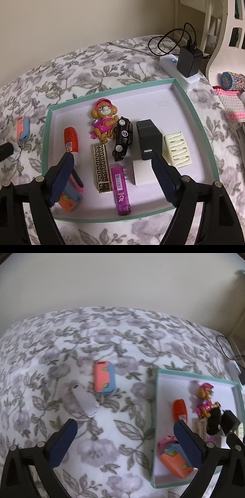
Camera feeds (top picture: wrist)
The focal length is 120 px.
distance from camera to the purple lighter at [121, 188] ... 16.8 cm
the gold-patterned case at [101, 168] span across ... 2.3 cm
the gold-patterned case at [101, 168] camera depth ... 18.6 cm
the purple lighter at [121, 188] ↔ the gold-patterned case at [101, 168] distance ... 4.5 cm
